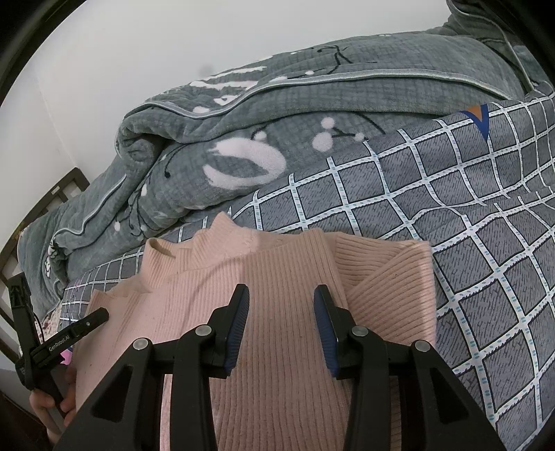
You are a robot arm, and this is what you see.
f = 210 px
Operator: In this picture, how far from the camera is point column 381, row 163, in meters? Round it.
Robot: 0.17
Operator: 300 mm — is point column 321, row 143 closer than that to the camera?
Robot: Yep
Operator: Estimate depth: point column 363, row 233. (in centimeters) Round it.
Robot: 16
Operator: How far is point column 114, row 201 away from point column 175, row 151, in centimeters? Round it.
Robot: 16
